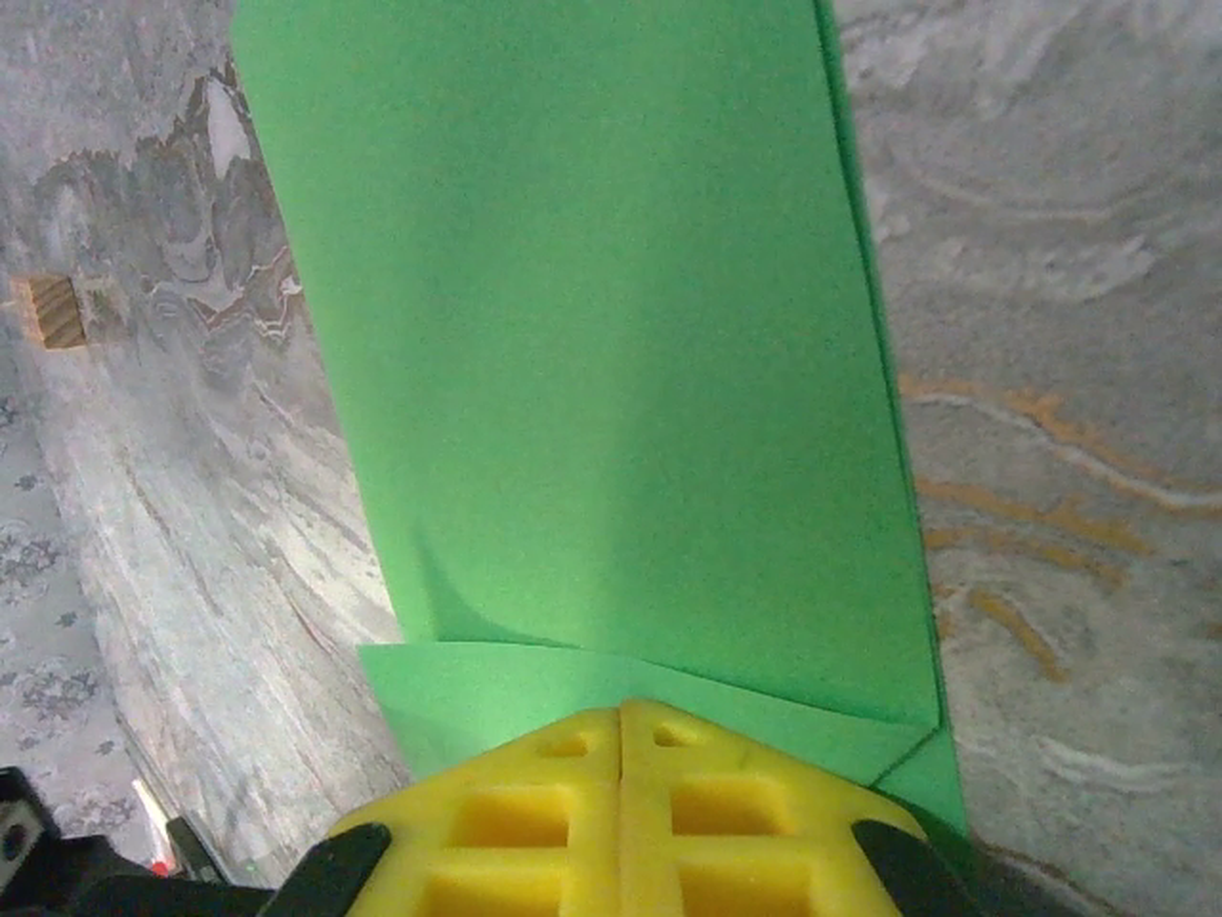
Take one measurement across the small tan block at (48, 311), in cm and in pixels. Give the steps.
Real size ~ 3.0 cm
Endpoints: (41, 276), (56, 349)
Size in pixels = sqrt((56 - 41)**2 + (349 - 276)**2) = 75 px
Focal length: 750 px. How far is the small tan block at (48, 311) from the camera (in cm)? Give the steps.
Distance = focal length * real size / size in pixels = 750 * 3.0 / 75 = 30.0 cm
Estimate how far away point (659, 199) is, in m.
0.071
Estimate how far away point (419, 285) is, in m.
0.106
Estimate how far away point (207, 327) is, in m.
0.187
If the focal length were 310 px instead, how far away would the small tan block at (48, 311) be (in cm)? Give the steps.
Distance = focal length * real size / size in pixels = 310 * 3.0 / 75 = 12.4 cm
